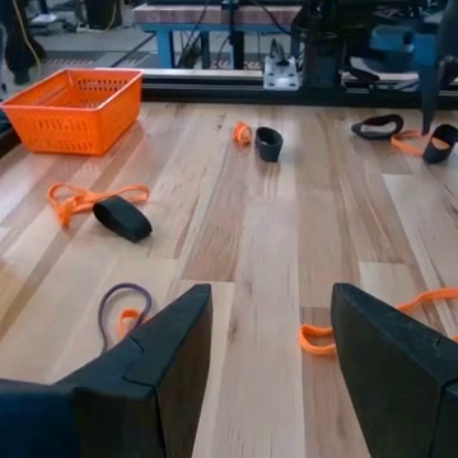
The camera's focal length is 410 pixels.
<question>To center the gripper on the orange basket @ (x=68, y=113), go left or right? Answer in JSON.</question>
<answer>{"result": "left"}</answer>
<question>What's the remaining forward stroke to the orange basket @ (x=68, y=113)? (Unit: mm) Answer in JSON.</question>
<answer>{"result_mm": 341}</answer>
